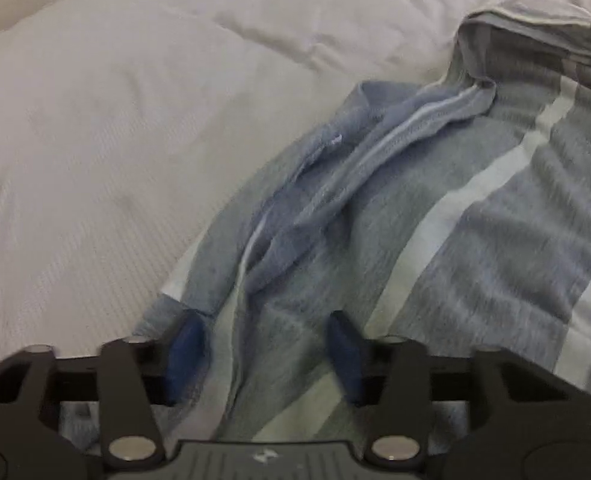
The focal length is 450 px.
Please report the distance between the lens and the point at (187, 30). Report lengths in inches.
20.1
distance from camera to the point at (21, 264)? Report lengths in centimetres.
24.0
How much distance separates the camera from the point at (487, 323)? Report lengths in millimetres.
143
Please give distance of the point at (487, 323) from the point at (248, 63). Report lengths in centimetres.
34.2
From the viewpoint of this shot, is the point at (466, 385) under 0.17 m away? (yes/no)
Yes.
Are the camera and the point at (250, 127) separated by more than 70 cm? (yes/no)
No.
